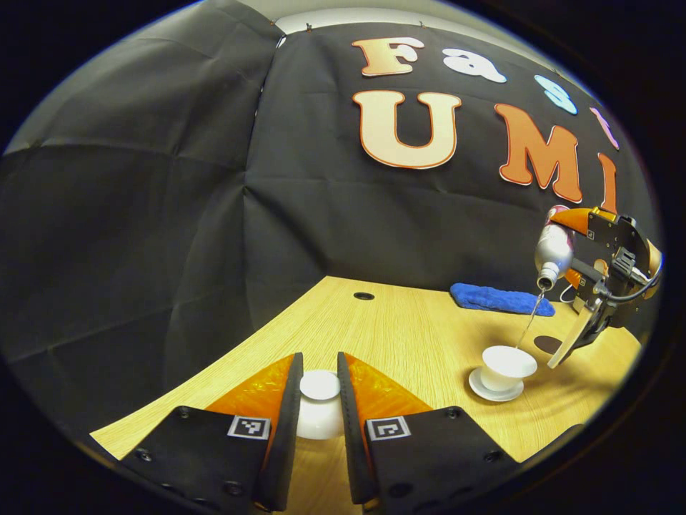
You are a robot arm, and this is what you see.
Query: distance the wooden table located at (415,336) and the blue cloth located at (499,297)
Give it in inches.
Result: ~14 in
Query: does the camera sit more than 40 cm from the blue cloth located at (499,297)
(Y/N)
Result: Y
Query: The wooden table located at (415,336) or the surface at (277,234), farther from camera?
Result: the surface at (277,234)
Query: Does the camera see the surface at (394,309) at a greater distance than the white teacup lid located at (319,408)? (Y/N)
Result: Y
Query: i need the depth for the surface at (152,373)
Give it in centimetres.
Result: ~31 cm
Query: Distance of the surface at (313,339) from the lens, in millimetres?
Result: ~361 mm
